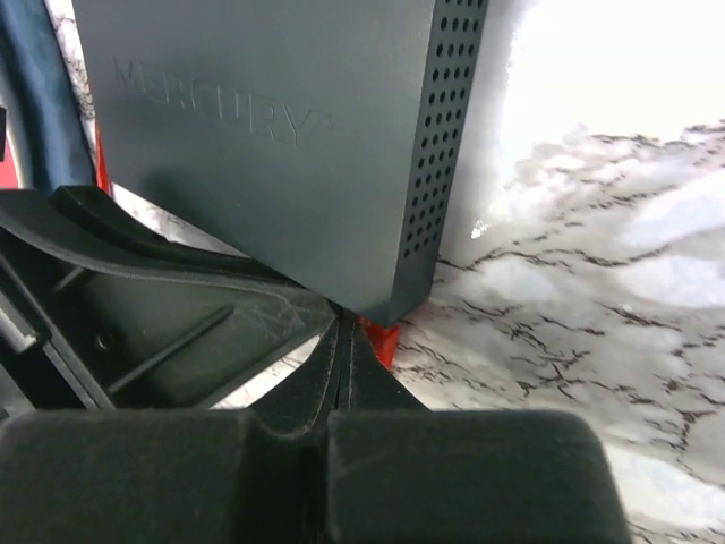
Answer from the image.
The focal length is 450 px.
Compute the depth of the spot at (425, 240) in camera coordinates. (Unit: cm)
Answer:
12.5
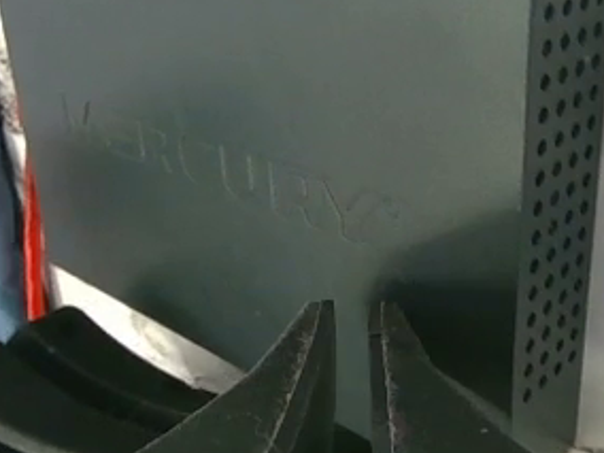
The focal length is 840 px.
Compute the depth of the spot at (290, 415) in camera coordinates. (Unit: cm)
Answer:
9.7
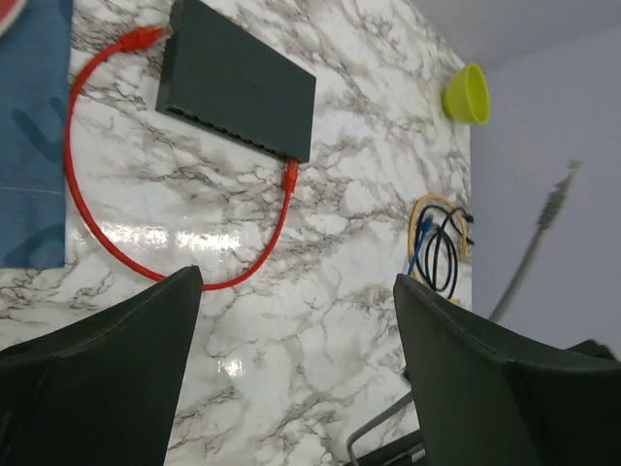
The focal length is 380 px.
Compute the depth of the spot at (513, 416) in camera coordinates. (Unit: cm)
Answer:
6.3
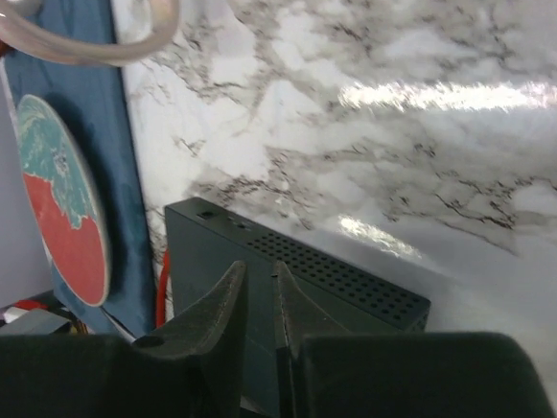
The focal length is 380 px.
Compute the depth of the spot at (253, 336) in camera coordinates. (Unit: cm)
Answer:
19.6
